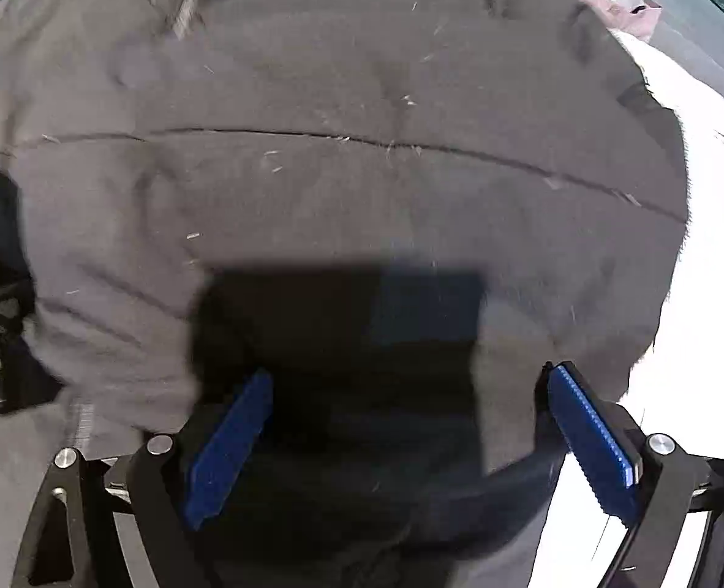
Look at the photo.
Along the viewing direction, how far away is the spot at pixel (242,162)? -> 9.8 cm
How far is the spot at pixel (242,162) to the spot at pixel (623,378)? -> 15.0 cm
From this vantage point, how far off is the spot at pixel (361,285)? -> 10.4 cm
